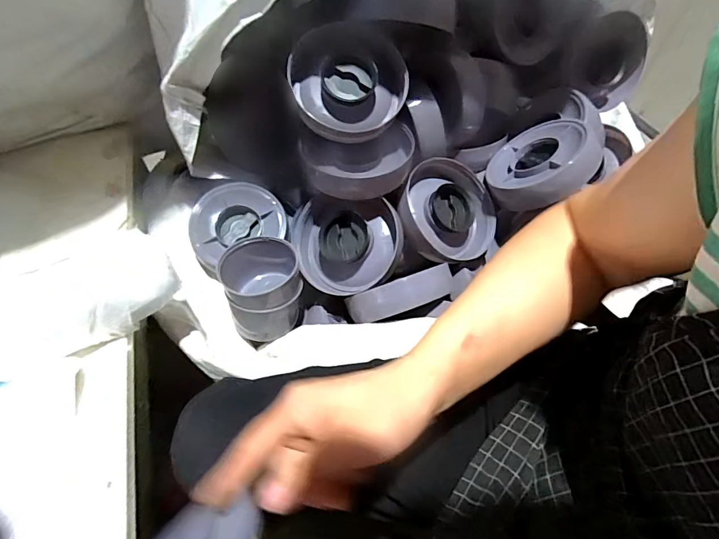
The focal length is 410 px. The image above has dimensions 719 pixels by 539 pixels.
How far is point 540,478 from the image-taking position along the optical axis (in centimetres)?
35.2

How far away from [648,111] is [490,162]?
39.7 cm

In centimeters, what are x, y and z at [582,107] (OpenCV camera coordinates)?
(35.7, -26.0, 65.6)

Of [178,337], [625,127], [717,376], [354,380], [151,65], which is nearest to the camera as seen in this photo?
[717,376]

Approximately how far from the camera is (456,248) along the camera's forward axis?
0.634 m

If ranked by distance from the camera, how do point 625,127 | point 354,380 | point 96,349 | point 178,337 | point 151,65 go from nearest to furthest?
point 354,380, point 96,349, point 178,337, point 151,65, point 625,127

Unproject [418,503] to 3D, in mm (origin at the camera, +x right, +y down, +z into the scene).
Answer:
(55, 221, 387)

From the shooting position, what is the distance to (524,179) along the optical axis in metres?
0.598

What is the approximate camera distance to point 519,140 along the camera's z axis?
656mm

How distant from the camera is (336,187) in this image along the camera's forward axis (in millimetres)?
568

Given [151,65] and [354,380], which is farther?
[151,65]

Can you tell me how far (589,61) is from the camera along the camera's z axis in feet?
2.417

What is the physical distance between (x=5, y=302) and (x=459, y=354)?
0.470 m

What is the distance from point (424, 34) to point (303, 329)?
464 millimetres

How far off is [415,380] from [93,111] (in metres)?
0.728

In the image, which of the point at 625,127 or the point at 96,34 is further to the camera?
the point at 625,127

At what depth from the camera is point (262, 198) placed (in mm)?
676

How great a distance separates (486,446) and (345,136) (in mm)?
407

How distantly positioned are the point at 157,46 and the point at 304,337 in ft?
1.605

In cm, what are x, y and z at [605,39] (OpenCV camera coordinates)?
(42.3, -39.5, 70.4)

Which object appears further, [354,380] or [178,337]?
[178,337]

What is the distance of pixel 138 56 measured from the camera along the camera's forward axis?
0.675 m

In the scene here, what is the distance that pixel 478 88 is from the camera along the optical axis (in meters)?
0.659
